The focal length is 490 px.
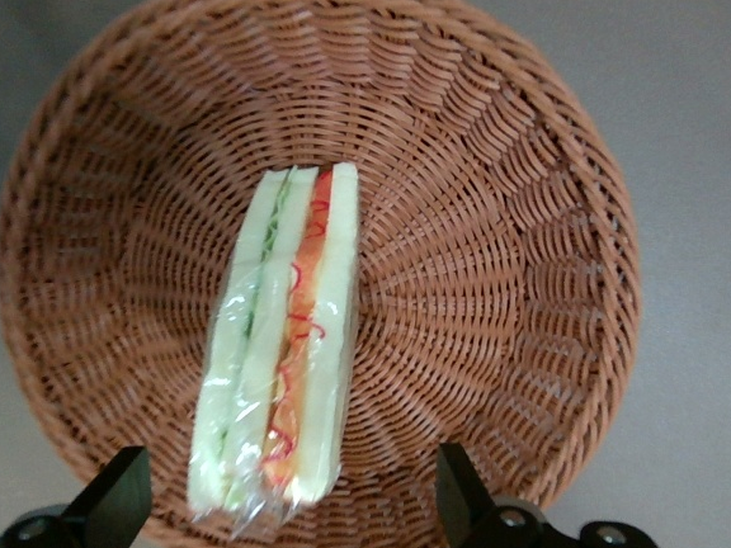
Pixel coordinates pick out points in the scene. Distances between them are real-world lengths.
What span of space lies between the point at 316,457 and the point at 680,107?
23.9 centimetres

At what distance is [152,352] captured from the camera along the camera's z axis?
0.891 ft

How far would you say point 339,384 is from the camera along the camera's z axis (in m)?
0.18

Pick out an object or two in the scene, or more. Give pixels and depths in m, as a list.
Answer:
- sandwich [281, 346]: 0.180 m

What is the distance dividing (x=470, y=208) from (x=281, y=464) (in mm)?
151

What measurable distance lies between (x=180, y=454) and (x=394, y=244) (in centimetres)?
16.9

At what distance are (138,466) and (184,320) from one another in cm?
13.9

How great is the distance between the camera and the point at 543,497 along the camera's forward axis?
0.749 feet

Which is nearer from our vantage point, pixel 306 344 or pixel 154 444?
pixel 306 344

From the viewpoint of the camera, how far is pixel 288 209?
218mm

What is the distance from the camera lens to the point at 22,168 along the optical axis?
0.703 feet

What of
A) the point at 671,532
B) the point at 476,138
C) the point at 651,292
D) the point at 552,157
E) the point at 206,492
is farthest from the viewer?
the point at 671,532

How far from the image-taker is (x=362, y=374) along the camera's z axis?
0.26 metres

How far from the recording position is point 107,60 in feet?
0.66

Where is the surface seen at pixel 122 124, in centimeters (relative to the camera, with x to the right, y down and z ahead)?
(-11.3, -6.9, 22.8)

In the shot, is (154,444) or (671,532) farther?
(671,532)

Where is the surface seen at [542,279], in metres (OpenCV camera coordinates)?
(0.087, 0.003, 0.243)

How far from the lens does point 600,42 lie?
0.24 meters
